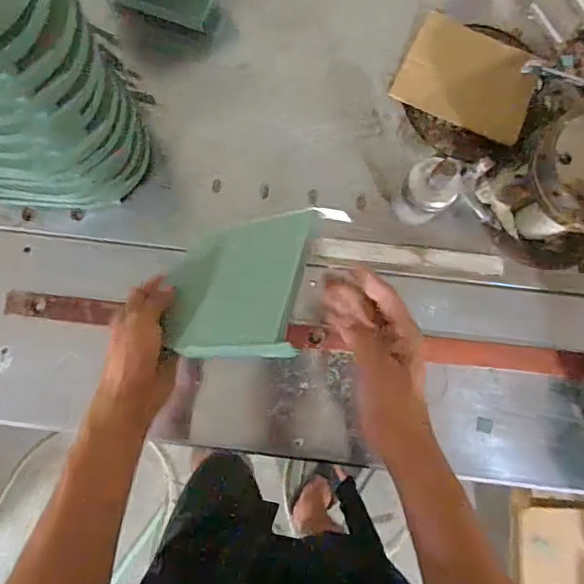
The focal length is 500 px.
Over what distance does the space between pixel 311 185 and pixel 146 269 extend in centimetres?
22.5

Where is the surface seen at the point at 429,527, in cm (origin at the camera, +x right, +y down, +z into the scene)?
(10.2, 17.3, 40.3)

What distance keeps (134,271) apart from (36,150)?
0.648 feet

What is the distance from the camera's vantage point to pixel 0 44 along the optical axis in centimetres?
30.7

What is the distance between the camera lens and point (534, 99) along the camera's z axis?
609 millimetres

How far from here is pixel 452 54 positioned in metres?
0.613

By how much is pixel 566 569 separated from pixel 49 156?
4.515 ft

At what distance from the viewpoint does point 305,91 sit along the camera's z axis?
62.2 cm

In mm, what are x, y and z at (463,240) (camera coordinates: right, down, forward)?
(203, -64, 592)

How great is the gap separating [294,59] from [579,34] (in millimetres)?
368

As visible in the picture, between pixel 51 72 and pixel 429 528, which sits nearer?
pixel 51 72

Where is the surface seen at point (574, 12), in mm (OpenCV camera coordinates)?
(348, -345, 584)

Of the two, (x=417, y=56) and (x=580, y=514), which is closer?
(x=417, y=56)

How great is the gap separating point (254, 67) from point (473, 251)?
1.173 feet

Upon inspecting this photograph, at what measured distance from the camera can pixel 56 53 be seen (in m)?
0.346

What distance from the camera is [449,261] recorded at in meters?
0.607

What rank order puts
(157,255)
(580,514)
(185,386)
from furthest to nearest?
1. (580,514)
2. (185,386)
3. (157,255)

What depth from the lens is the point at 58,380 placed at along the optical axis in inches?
23.14

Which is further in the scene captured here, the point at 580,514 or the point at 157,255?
the point at 580,514

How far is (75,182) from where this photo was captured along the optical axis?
49.5 cm

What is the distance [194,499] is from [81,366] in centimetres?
23.2

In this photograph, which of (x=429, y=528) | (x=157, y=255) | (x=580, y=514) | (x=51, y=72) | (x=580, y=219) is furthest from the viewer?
(x=580, y=514)

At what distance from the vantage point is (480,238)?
23.70 inches
